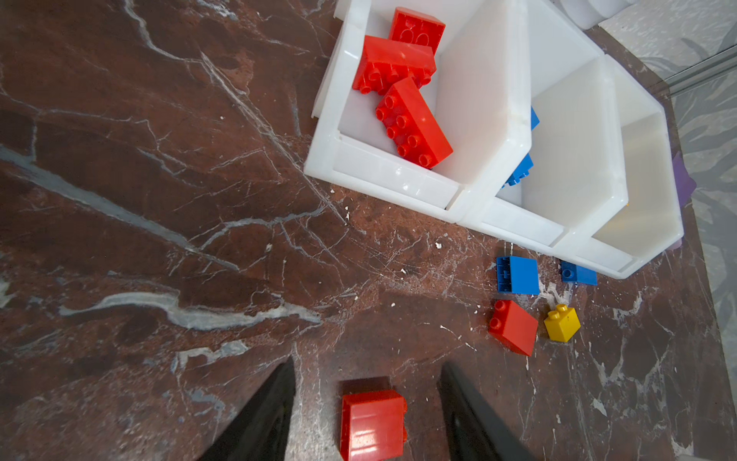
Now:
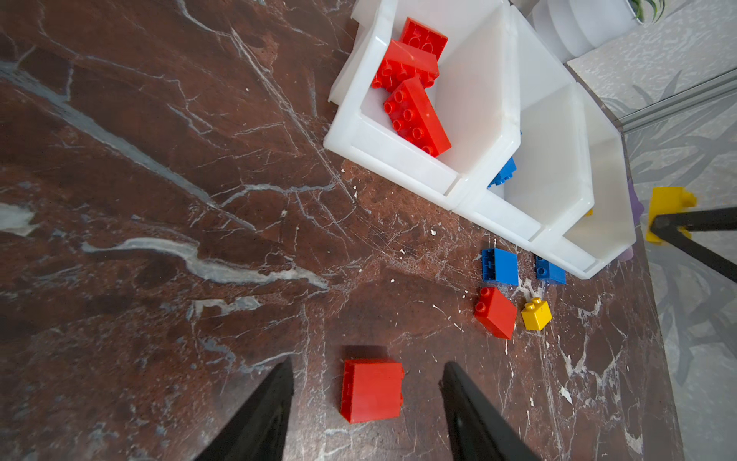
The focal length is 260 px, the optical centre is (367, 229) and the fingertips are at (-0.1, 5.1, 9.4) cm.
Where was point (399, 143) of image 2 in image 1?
[387, 161]
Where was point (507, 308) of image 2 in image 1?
[526, 322]
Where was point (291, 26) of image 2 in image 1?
[267, 38]
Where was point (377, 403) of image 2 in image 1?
[378, 442]
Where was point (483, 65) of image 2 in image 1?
[485, 53]
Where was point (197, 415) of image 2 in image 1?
out of view
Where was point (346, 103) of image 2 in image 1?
[322, 125]
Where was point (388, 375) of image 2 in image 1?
[389, 411]
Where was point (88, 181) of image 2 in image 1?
[61, 243]
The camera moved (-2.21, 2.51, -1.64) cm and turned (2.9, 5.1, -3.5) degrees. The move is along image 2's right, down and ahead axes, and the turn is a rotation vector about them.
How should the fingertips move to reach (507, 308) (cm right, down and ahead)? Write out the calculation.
Match in image 1: (526, 322)
Lens distortion: small
Without the rotation = (526, 322) rotated by (-2.9, -5.1, 3.5) degrees = (492, 341)
Shift in y = 341 − 308 = 33 px
Pixels from centre = 341 − 229 = 112 px
Depth = (focal length × move down − pixels from centre × move ahead) / shift = (260 × 2.51 − 112 × (-1.64)) / 33 = (652.6 − (-183.68)) / 33 = 836.28 / 33 = 25.3 cm
Right of the camera ≈ 13.7 cm
Down from the camera ≈ 7.3 cm
From the fingertips = (right, down, depth) − fingertips = (13.7, 7.3, 25.3) − (-0.1, 5.1, 9.4) = (13.8, 2.2, 15.9) cm
Is that point where the fingertips would close? no
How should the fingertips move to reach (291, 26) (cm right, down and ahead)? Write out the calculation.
Match in image 1: (267, 38)
Lens distortion: small
Without the rotation = (267, 38) rotated by (-2.9, -5.1, 3.5) degrees = (255, 45)
Shift in x = 255 − 291 = -36 px
Pixels from centre = 255 − 367 = -112 px
Depth = (focal length × move right − pixels from centre × move ahead) / shift = (260 × (-2.21) − (-112) × (-1.64)) / (-36) = (-574.6 − 183.68) / (-36) = -758.28 / (-36) = 21.1 cm
Right of the camera ≈ -6.2 cm
Down from the camera ≈ -15.4 cm
From the fingertips = (right, down, depth) − fingertips = (-6.2, -15.4, 21.1) − (-0.1, 5.1, 9.4) = (-6.1, -20.5, 11.7) cm
Is that point where the fingertips would close? no
